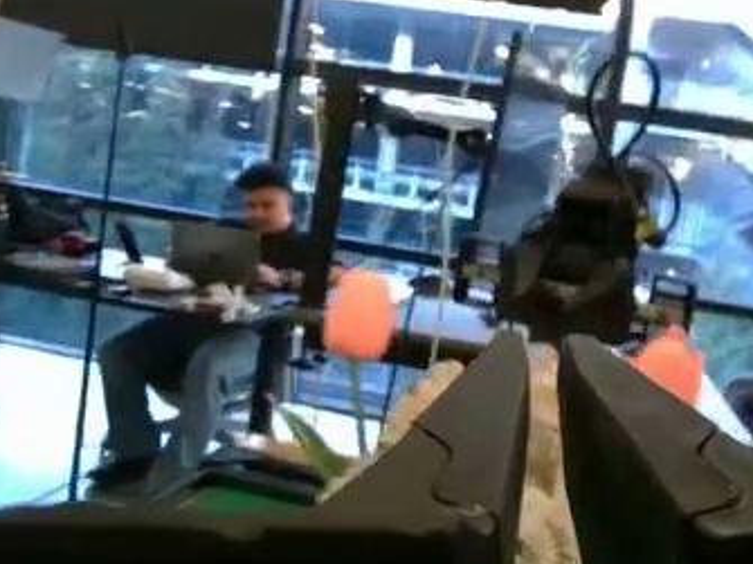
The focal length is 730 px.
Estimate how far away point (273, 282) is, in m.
2.51
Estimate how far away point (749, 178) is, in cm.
348.0
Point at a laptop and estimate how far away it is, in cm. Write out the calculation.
Pixel: (214, 255)
Edge pixels: (171, 255), (259, 255)
Size in pixels = 259 - 171 = 88 px
Physical size ~ 30.0 cm
Distance from the camera = focal length * physical size / size in pixels = 730 * 30.0 / 88 = 248.9 cm
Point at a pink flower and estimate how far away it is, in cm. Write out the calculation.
Pixel: (360, 320)
Edge pixels: (350, 359), (372, 271)
Size in pixels = sqrt((372 - 350)**2 + (359 - 271)**2) = 91 px
Physical size ~ 4.4 cm
Distance from the camera = focal length * physical size / size in pixels = 730 * 4.4 / 91 = 35.3 cm
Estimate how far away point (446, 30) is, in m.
3.44
